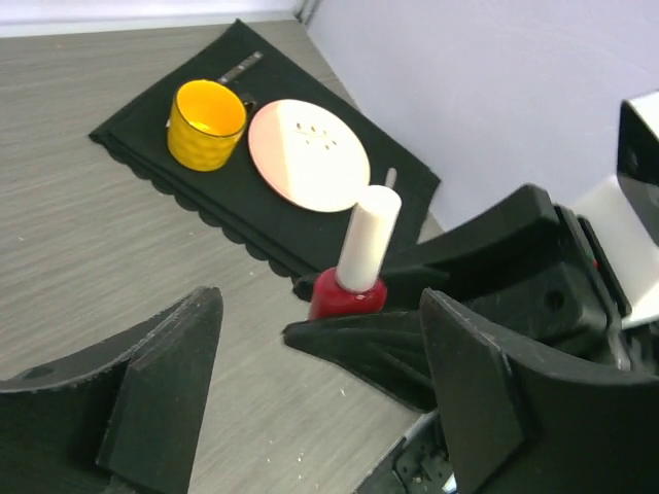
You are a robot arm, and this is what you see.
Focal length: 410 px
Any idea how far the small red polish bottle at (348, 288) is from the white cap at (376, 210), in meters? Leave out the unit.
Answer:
0.042
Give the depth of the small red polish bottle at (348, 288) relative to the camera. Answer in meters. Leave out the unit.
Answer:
0.166
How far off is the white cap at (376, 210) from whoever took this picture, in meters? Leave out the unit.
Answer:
0.137
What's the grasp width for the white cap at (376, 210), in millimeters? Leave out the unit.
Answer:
16
